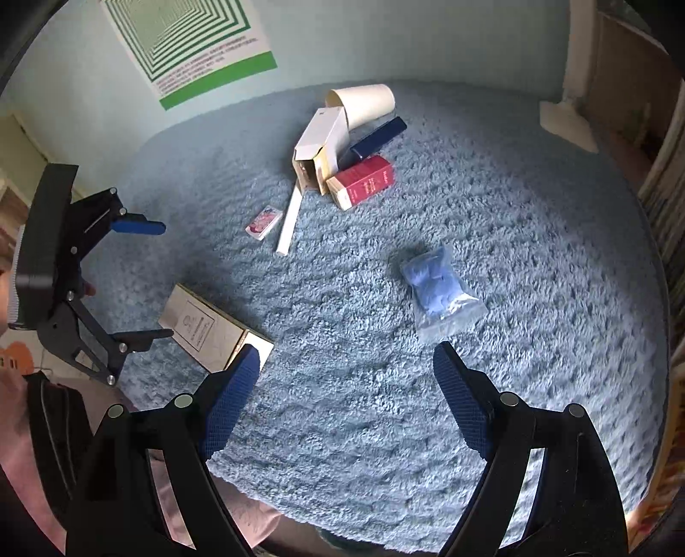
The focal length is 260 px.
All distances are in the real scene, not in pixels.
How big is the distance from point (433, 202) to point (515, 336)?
0.520 ft

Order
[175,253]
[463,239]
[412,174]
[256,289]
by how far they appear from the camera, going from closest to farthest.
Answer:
[463,239], [256,289], [412,174], [175,253]

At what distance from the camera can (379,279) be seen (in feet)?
0.77

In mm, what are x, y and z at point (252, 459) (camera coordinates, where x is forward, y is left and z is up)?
(183, 84, -160)

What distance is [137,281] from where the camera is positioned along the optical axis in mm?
321

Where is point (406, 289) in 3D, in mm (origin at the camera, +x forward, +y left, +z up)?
(225, -52, -9)

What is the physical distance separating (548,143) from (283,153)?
41.3 cm

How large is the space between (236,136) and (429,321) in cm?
49.5

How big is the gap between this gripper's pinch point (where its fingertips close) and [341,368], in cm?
8.7

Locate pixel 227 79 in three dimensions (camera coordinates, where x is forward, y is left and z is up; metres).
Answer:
(0.498, 0.316, 0.534)

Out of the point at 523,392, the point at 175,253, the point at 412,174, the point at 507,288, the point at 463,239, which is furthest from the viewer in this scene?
the point at 175,253

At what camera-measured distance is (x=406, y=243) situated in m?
0.24

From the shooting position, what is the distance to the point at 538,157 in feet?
0.85

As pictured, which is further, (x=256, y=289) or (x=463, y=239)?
(x=256, y=289)

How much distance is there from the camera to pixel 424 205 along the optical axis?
0.26 m

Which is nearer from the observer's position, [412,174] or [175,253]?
[412,174]

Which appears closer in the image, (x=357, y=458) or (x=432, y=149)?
(x=357, y=458)

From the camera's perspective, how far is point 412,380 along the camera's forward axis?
7.48 inches

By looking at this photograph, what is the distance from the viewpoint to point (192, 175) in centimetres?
41.5

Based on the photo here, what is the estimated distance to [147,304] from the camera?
0.959 ft

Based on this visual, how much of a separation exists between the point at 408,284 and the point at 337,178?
0.14 metres

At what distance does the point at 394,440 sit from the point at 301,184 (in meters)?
0.27

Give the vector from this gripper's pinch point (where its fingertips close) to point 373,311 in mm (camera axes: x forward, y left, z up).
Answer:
(93, -22, 9)

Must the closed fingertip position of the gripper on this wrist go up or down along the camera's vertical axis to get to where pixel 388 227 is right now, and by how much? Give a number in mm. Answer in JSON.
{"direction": "up", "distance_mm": 88}

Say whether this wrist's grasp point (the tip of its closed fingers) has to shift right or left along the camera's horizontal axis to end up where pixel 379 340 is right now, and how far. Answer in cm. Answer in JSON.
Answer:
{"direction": "right", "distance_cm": 2.6}

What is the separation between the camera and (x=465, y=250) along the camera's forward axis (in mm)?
227

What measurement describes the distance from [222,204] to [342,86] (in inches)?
14.44
